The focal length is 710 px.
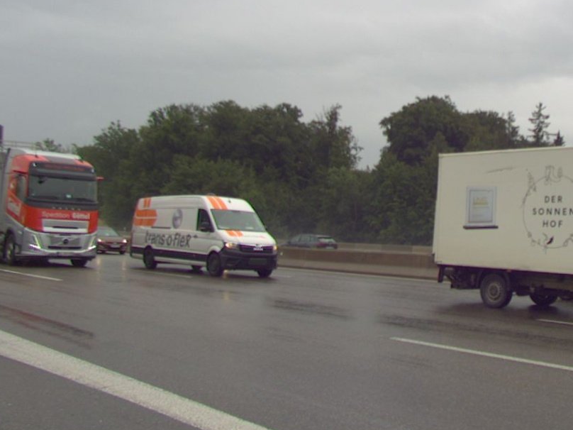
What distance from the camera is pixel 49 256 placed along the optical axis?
24.8 m

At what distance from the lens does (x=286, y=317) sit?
11.6 meters

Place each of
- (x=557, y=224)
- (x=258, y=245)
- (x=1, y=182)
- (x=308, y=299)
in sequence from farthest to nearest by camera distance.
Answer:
1. (x=1, y=182)
2. (x=258, y=245)
3. (x=308, y=299)
4. (x=557, y=224)

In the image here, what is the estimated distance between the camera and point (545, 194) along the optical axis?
12710 millimetres

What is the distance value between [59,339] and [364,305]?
47.1 ft

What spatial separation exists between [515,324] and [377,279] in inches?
462

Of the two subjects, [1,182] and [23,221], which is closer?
[23,221]

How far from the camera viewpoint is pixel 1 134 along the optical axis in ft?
197

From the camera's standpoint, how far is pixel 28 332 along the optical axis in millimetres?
24408

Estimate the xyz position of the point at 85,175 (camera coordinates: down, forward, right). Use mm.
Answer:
(-1364, 26066, -6882)

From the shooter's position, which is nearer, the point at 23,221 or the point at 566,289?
the point at 566,289

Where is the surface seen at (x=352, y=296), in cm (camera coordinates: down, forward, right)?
(180, 1616, 155)

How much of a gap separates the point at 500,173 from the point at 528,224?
121cm

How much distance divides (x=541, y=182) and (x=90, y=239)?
17242mm

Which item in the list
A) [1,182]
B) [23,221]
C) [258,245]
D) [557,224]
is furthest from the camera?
[1,182]

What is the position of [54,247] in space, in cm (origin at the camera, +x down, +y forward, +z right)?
(102, 2493, -755)

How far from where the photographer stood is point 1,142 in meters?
60.0

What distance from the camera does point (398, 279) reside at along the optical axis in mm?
25208

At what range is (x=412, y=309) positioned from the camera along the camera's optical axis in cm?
1336

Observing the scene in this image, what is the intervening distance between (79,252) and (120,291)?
32.2ft

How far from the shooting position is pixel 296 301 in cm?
1436

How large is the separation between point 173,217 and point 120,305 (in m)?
11.4

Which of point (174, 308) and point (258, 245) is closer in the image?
point (174, 308)
